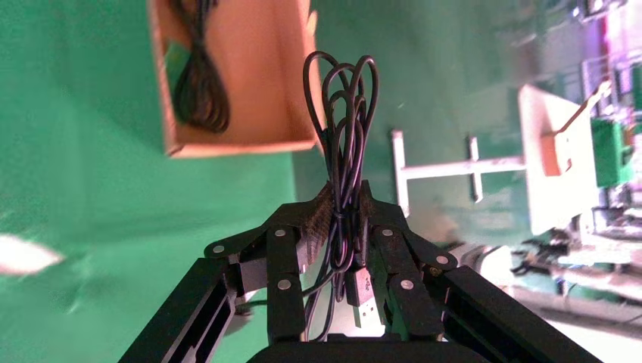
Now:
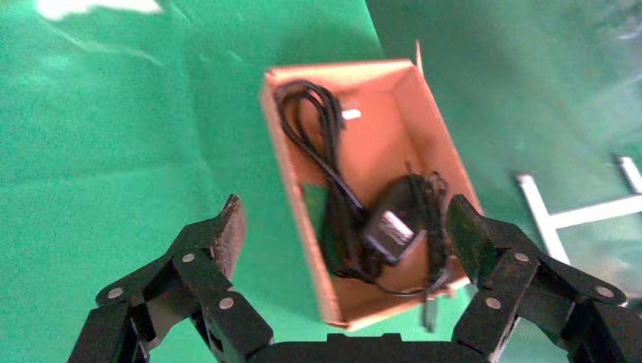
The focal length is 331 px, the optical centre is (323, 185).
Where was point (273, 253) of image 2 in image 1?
[130, 88]
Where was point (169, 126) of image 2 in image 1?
out of view
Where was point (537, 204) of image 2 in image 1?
[400, 157]
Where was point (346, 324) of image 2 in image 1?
[180, 146]
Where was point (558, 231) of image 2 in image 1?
[408, 181]
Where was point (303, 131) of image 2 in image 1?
out of view
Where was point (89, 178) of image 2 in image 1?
out of view
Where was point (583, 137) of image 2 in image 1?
[451, 113]
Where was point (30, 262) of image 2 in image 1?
out of view
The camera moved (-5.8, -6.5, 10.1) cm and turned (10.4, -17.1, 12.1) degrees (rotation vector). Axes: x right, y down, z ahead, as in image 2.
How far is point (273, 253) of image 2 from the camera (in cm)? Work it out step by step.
In image 1: (130, 88)
Lens distortion: small
Corrected for the turn = (130, 88) rotated by (-10.4, 17.1, -12.1) degrees = (241, 185)
Disparity in y = 185 - 253 = -68 px
Pixels from centre = 185 - 185 = 0 px
Depth = (focal length × move down - pixels from centre × move ahead) / disparity = (331 × (-6.5) - 0 × 10.1) / (-68) = (-2151.5 - 0) / (-68) = -2151.5 / (-68) = 31.6 cm
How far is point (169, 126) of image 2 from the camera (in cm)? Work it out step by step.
In image 1: out of view, so can't triangulate
Estimated depth ≈ 31.2 cm
